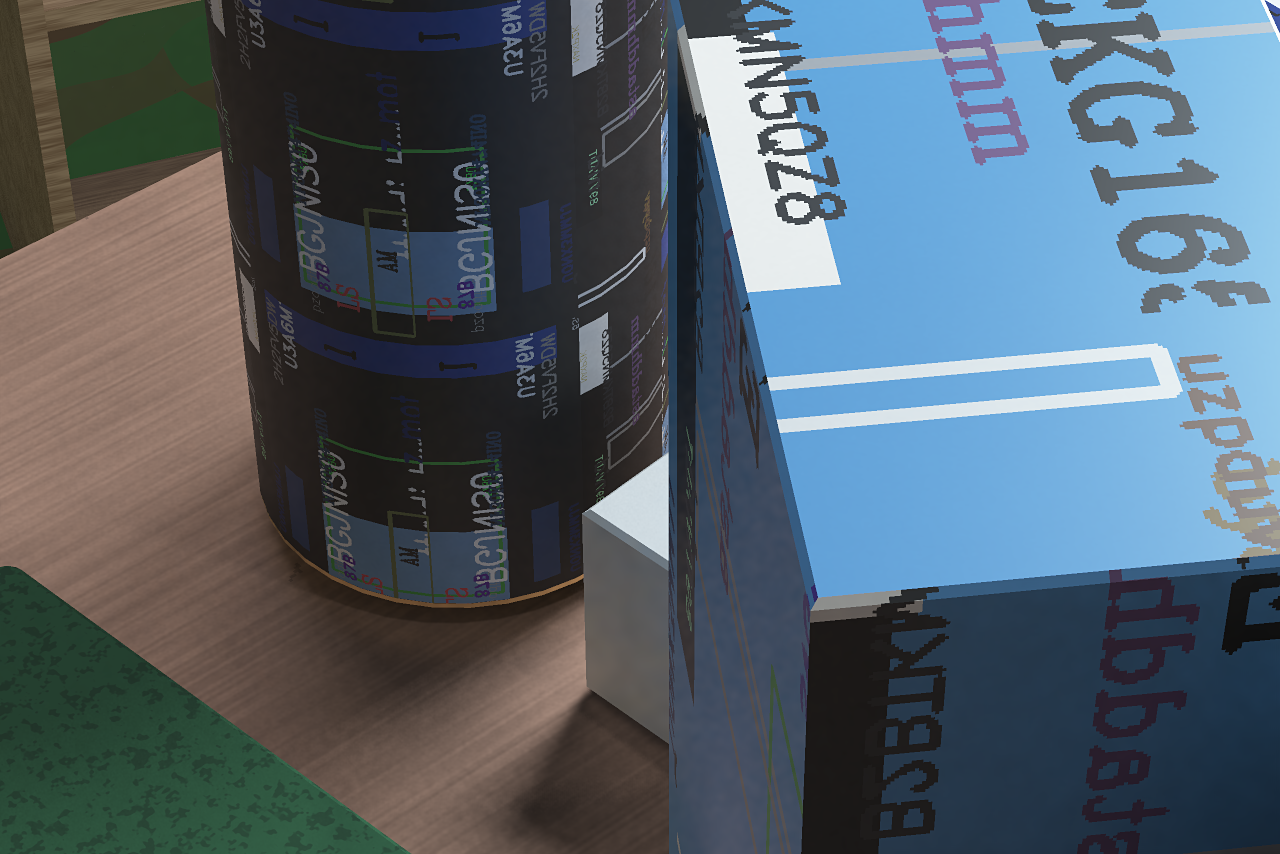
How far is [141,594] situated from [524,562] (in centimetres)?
6.2

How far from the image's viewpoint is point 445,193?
46.0 centimetres

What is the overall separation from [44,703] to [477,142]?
0.100 m

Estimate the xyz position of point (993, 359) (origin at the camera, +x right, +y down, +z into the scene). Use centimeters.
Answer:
(3.4, -0.6, 32.1)

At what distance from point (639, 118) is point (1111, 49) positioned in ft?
0.407

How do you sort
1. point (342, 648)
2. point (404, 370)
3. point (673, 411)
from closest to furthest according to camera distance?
point (673, 411), point (404, 370), point (342, 648)

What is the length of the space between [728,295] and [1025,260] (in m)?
0.030

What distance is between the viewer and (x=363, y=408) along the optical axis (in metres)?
0.490

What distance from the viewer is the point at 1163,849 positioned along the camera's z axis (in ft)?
1.069

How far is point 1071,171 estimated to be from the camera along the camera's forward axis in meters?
0.343

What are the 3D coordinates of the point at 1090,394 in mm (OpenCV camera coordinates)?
(43, -3, 317)

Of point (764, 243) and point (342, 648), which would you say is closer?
point (764, 243)

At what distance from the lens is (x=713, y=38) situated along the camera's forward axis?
0.361 m

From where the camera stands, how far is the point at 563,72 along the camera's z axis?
1.487ft

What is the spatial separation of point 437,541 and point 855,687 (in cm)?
20.6

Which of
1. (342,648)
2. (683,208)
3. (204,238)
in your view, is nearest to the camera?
(683,208)

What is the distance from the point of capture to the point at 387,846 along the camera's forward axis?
449mm

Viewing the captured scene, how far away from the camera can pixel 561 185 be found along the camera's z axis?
0.466 meters

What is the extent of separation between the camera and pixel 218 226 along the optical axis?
0.591 meters

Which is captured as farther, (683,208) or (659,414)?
(659,414)

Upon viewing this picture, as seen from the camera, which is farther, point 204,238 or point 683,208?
point 204,238

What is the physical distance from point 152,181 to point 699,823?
1.635 m

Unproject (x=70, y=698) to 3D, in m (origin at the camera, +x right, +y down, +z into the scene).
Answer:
(-0.080, 0.038, 0.469)
